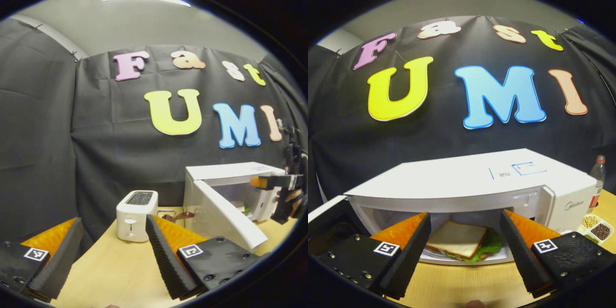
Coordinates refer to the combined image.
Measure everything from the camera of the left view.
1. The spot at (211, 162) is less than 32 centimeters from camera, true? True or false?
False
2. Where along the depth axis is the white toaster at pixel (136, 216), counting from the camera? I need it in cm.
41.5 centimeters
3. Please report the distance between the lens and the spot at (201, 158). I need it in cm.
77.6 centimeters
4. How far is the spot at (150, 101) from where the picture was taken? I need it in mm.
793 millimeters
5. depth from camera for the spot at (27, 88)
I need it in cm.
38.8 centimeters
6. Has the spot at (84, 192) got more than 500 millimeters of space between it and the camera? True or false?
True
